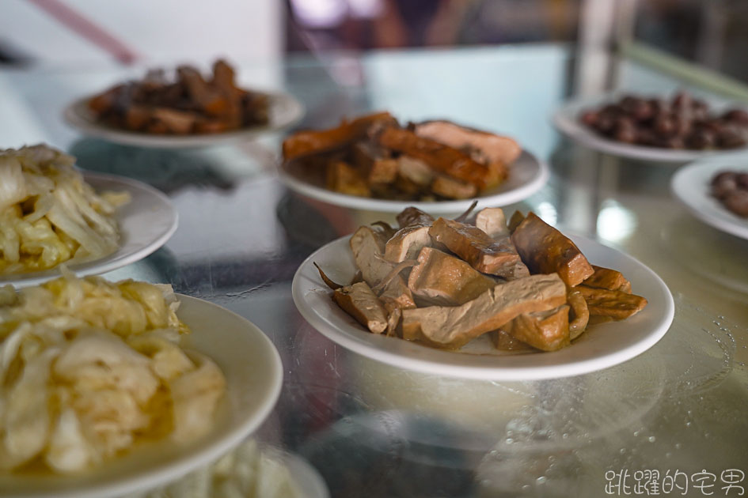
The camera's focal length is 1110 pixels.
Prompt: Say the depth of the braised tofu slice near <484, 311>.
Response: 478 mm

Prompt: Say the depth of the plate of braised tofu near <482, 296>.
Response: 484 mm

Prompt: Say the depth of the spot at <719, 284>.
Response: 576 mm

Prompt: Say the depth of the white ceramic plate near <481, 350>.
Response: 478 mm

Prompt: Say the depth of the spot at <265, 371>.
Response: 442 mm

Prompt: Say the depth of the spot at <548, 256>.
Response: 510 mm

